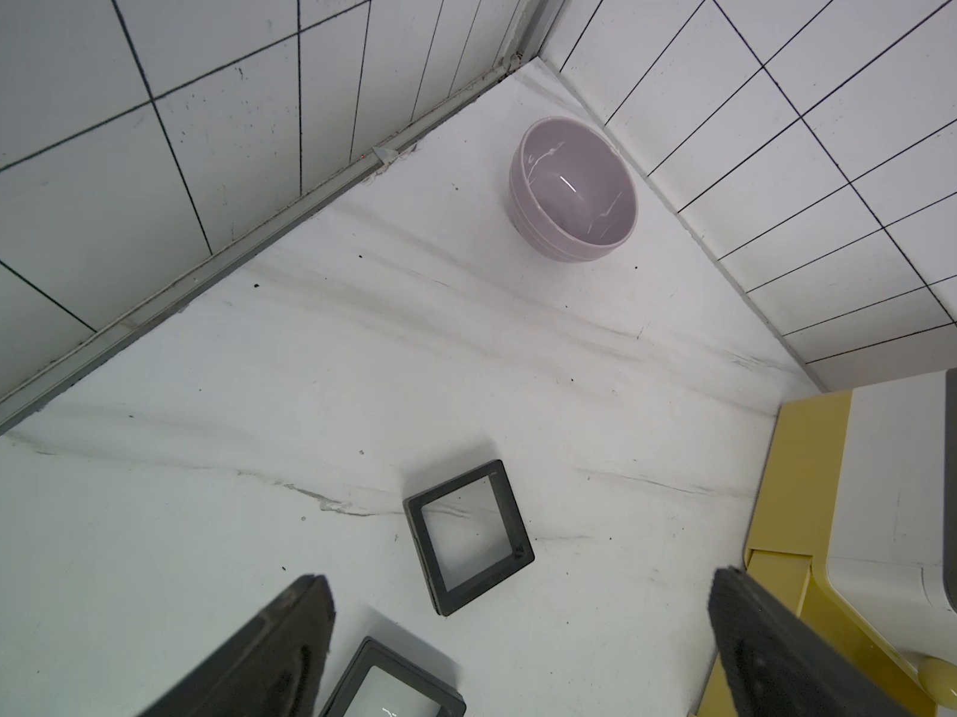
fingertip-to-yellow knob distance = 41.6 cm
